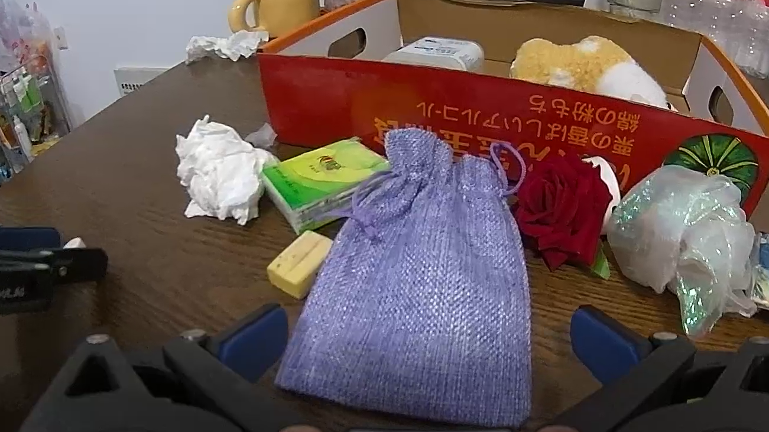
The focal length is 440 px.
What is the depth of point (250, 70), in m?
0.44
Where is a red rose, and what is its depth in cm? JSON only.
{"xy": [563, 197], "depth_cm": 19.4}
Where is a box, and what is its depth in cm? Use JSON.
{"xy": [320, 98], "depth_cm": 26.6}
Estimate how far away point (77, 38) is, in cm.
102.0
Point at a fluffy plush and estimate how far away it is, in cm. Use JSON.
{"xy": [599, 67], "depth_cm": 30.8}
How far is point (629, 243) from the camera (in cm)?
18.1
